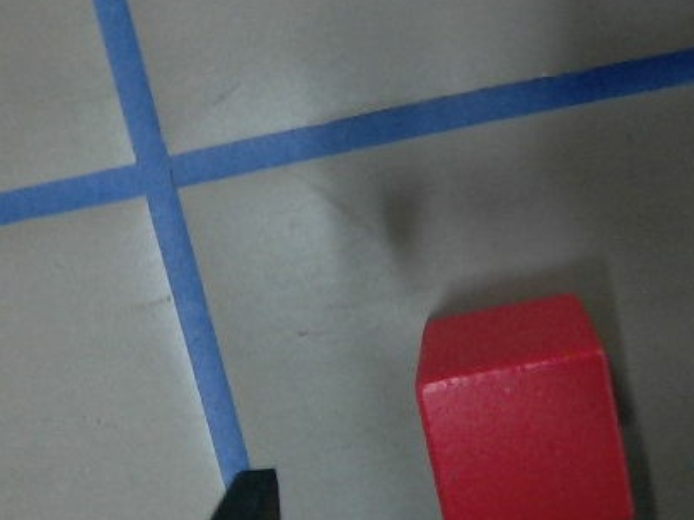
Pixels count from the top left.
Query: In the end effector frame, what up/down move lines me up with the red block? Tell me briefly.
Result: Around 0.008m up, I think.
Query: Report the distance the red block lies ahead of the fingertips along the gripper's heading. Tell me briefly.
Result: The red block is 0.037m ahead.
